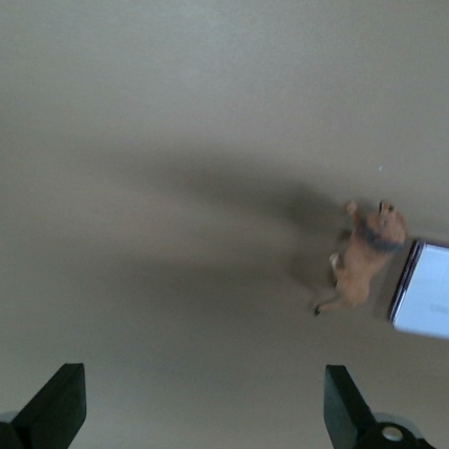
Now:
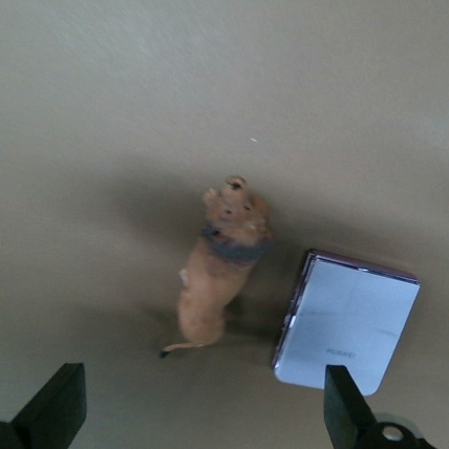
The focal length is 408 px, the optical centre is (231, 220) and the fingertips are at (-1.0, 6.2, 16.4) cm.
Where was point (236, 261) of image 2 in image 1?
[384, 252]
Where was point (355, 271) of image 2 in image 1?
out of view
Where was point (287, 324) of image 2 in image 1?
[402, 289]
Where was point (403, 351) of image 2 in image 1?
out of view
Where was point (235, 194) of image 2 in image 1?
[389, 214]
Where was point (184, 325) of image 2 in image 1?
[342, 293]
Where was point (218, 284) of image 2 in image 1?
[369, 266]
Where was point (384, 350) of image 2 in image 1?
out of view
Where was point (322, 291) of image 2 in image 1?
[428, 266]
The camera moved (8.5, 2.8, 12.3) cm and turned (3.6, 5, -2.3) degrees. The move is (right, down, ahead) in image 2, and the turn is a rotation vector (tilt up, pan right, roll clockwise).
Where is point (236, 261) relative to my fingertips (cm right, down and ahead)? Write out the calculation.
In image 1: (384, 252)
Lens distortion: small
Corrected for the turn = (384, 252) rotated by (-3.6, -5, 2.3) degrees = (344, 282)
Disparity in x = 344 − 236 = 108 px
Pixels from centre = 344 − 231 = 113 px
Depth = (focal length × move right − pixels from centre × move ahead) ÷ disparity = (408 × 8.5 − 113 × 12.3) ÷ 108 = (3468 − 1389.9) ÷ 108 = 2078.1 ÷ 108 = 19.2 cm
Right of the camera = (x − centre x) × depth ÷ focal length = (236 − 231) × 19.2 ÷ 408 = 0.2 cm
Down from the camera = (y − centre y) × depth ÷ focal length = (261 − 220) × 19.2 ÷ 408 = 1.9 cm
From the fingertips = (right, down, depth) − fingertips = (0.2, 1.9, 19.2) − (-1.0, 6.2, 16.4) = (1.2, -4.3, 2.8) cm
Between the fingers? no
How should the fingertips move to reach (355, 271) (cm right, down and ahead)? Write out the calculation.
In image 1: out of view, so can't triangulate
Depth ≈ 24.5 cm
Right of the camera = (x − centre x) × depth ÷ focal length = (355 − 231) × 24.5 ÷ 408 = 7.4 cm
Down from the camera = (y − centre y) × depth ÷ focal length = (271 − 220) × 24.5 ÷ 408 = 3.1 cm
From the fingertips = (right, down, depth) − fingertips = (7.4, 3.1, 24.5) − (-1.0, 6.2, 16.4) = (8.4, -3.1, 8.1) cm
Between the fingers? no
